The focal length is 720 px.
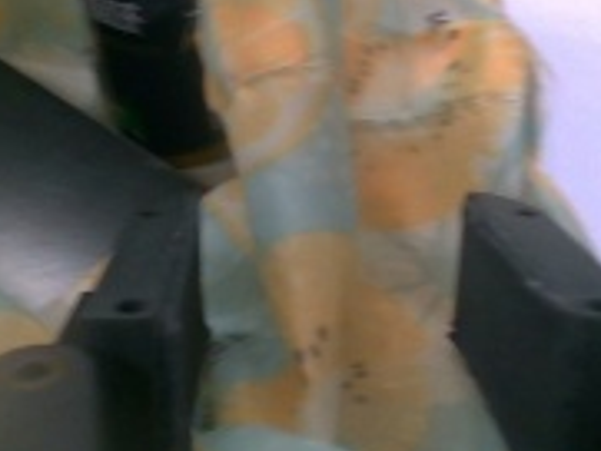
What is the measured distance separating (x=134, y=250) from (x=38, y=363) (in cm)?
2.1

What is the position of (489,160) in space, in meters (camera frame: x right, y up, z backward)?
(0.030, 0.010, -0.116)

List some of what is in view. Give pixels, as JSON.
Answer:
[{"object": "cloth bag", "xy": [346, 140]}]

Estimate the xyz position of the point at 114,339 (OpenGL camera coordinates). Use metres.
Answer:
(-0.020, -0.012, -0.075)

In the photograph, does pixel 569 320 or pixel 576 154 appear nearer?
pixel 569 320

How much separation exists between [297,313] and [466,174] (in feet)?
0.12

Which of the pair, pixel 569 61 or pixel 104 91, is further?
pixel 569 61

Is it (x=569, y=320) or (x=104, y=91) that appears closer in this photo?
(x=569, y=320)

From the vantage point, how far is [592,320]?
2.94 inches

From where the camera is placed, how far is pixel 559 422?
79mm

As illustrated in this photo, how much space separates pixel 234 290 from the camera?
0.10 meters

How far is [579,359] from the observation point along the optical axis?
7.6 cm

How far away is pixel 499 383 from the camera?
9.1 centimetres

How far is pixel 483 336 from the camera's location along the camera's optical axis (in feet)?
0.31

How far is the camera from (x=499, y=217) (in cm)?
9.7

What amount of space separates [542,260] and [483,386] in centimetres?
2.0

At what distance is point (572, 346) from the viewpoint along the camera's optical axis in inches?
2.99
